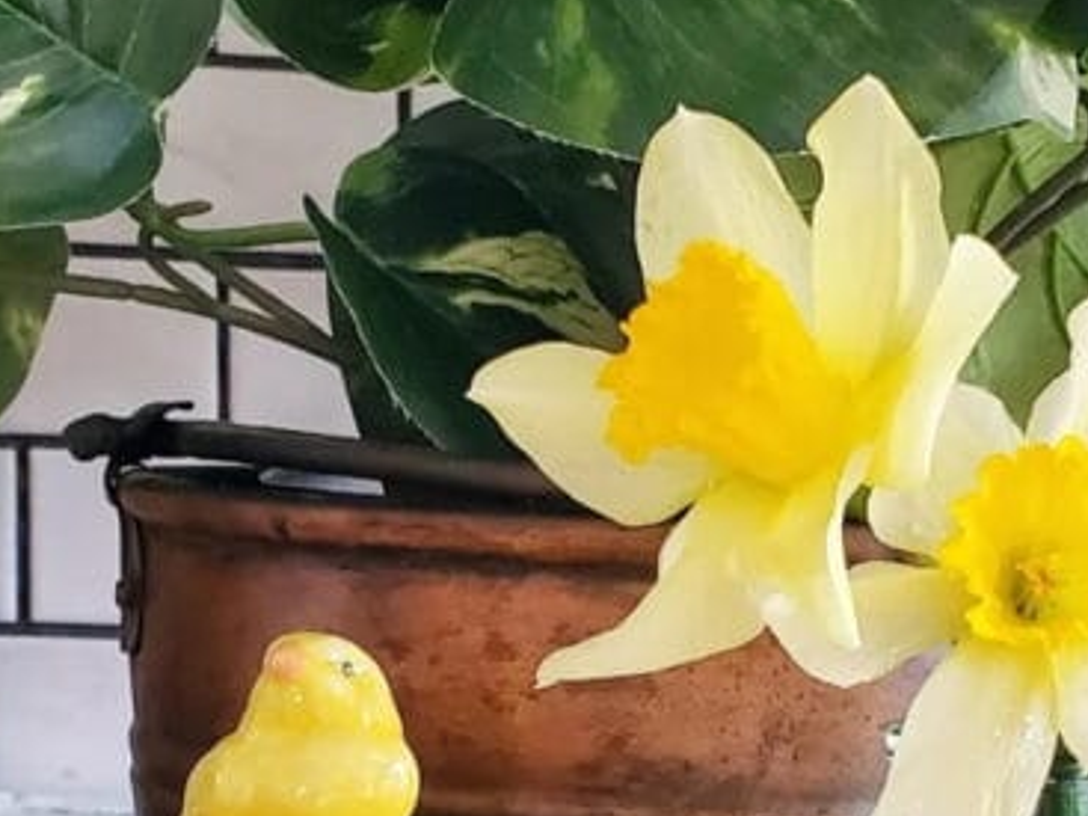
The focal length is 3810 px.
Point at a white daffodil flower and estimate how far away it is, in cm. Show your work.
Pixel: (757, 375)
Opposite edges: (585, 678), (893, 102)
Span in the image = sqrt((893 - 585)^2 + (678 - 102)^2) = 653 px
Real span ≈ 8.8 cm
Depth = focal length * real span / span in the image = 3810 * 8.8 / 653 = 51.3 cm
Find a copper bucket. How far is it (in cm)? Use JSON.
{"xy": [514, 752], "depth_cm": 59.4}
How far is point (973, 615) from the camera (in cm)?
51.9
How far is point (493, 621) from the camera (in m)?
0.589
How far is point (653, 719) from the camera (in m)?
0.591
